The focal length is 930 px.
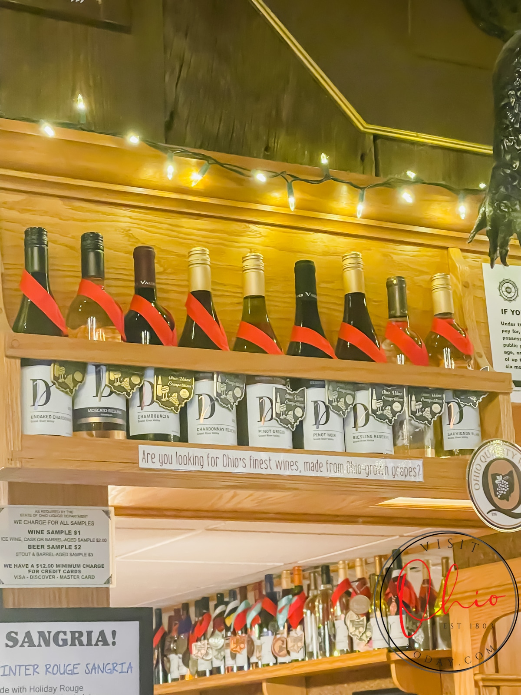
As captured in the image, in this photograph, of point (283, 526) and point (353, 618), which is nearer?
point (283, 526)

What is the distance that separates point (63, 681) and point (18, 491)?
297mm

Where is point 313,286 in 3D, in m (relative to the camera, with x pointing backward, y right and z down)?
(-1.70, 0.10, -0.11)

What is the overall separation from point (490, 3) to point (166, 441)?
4.80ft

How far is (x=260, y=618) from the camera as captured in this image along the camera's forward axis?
2873 millimetres

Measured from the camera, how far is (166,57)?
1850 mm

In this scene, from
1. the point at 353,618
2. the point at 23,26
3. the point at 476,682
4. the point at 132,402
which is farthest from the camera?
the point at 353,618

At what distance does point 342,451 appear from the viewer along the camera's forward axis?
5.08ft

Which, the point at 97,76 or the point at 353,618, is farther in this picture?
the point at 353,618

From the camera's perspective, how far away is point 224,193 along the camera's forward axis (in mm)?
1749

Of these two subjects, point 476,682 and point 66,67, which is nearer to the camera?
point 66,67

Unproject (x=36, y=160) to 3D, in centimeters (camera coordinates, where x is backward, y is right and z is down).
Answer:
(-157, -38, -32)

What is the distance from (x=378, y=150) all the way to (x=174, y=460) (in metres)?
0.97

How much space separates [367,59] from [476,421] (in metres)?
0.89

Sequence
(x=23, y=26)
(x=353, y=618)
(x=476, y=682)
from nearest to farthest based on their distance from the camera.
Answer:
(x=23, y=26) → (x=476, y=682) → (x=353, y=618)

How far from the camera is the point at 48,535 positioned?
146cm

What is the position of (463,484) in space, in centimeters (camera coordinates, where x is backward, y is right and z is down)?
(-162, 36, 24)

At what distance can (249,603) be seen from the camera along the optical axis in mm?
2967

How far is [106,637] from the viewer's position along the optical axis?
1.45 m

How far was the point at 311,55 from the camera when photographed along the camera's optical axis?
6.63 ft

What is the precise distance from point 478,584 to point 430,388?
0.70 m

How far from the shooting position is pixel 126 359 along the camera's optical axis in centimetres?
139

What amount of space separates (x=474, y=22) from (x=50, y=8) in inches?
41.6
